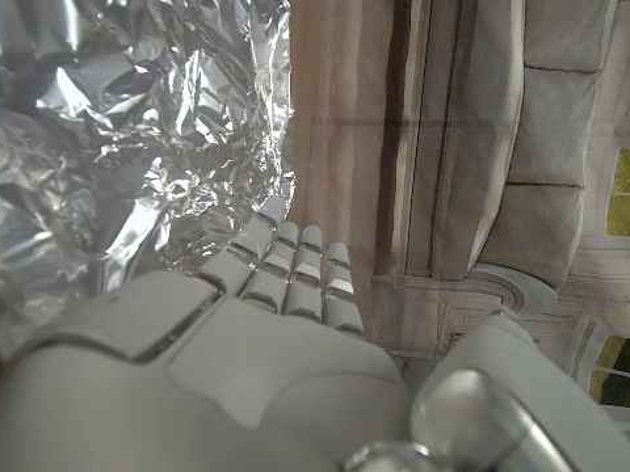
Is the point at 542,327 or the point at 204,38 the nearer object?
the point at 204,38

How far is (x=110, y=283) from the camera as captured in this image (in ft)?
0.48

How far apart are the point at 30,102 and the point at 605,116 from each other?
0.77 metres

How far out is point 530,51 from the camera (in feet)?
1.68

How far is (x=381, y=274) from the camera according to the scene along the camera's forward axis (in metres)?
0.64

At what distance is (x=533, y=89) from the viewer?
1.692 ft

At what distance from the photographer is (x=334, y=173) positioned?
0.62 meters

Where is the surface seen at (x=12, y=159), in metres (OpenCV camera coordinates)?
(-0.102, -0.024, 0.104)

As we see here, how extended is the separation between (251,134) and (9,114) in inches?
5.89

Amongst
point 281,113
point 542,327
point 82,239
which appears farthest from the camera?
point 542,327

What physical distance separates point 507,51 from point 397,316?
0.51 metres

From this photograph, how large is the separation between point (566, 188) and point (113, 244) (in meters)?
0.69

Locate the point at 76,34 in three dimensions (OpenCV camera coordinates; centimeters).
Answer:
(-9.3, -7.3, 12.1)

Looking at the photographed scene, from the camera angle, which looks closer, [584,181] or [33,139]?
[33,139]

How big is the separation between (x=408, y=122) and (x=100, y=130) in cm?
54.6

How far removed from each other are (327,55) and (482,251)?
0.48 metres

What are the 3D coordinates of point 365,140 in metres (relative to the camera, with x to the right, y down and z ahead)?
(0.104, -0.179, 0.599)

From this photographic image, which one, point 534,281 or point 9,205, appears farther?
point 534,281

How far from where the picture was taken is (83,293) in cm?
13.5

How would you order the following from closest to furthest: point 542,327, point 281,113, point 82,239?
point 82,239 → point 281,113 → point 542,327

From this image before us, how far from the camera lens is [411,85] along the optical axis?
56.0 cm

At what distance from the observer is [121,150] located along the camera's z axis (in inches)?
5.80

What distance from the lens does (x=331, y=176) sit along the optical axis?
0.62m
